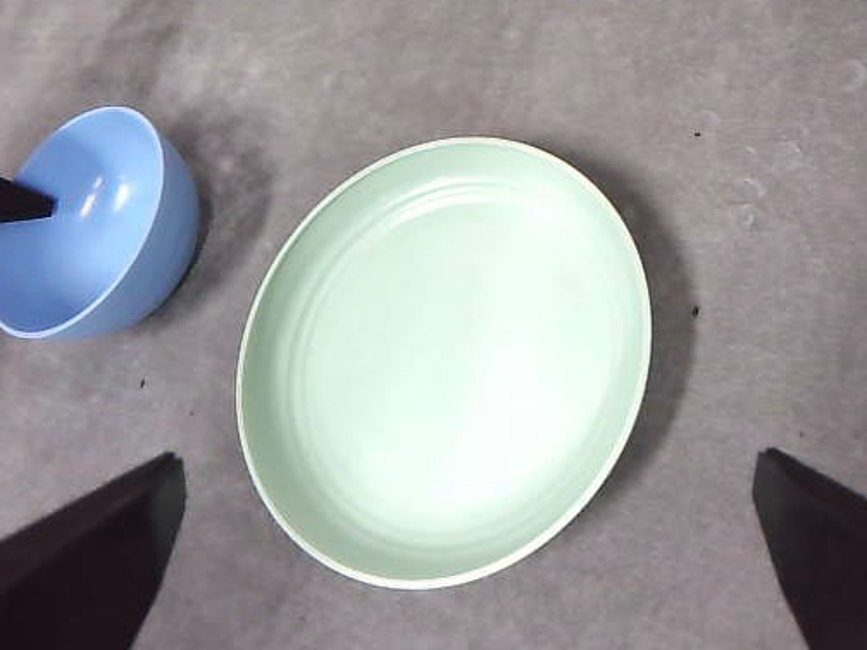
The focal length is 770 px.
Is the green plate at pixel [445, 347] to the right of the blue bowl at pixel [81, 273] or to the left of it, in the image?
(A) right
(B) left
A
Is the gripper opening of 0.09 metres too narrow to fit around the green plate at pixel [445, 347]?
(A) Yes
(B) No
A
